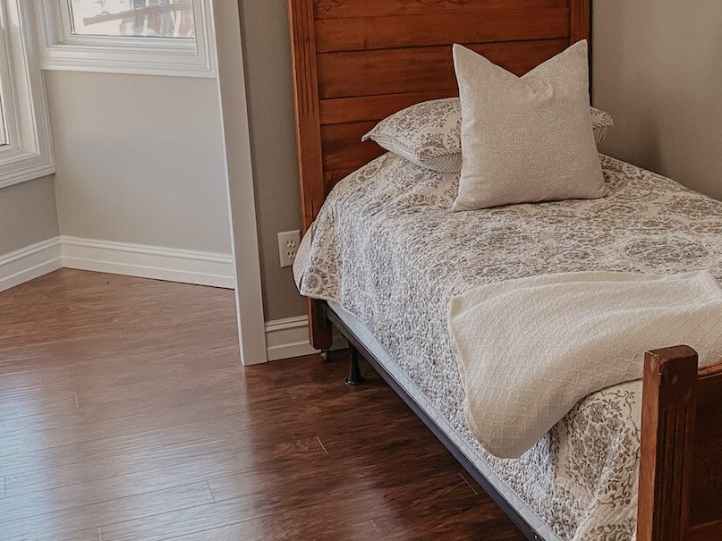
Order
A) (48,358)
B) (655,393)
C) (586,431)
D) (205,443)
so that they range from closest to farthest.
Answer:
(655,393) → (586,431) → (205,443) → (48,358)

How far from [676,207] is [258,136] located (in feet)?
4.67

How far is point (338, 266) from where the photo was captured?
3.45 m

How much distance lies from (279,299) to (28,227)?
5.45 ft

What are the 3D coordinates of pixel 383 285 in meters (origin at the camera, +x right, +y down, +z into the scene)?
(0.06, 0.04, 2.96)

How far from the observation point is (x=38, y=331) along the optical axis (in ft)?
14.0

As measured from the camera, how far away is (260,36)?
353cm

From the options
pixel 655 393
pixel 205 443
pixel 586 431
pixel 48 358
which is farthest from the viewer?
pixel 48 358

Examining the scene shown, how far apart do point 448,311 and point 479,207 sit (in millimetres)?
797

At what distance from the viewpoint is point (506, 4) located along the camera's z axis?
12.1ft

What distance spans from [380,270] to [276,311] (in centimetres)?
93

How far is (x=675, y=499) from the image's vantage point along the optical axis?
165 cm

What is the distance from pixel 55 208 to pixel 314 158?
6.28 ft

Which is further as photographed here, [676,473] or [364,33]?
[364,33]

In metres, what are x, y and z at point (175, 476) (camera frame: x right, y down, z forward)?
(-0.51, 0.57, 3.04)

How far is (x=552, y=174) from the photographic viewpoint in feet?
10.2

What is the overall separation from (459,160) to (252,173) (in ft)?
2.58

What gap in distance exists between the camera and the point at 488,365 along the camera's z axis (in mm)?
2056

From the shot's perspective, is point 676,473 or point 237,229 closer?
point 676,473

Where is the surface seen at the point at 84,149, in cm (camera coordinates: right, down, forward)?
(-122, -54, 488)

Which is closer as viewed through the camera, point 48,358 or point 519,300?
point 519,300

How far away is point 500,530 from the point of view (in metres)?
2.64

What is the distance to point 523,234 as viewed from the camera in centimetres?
280
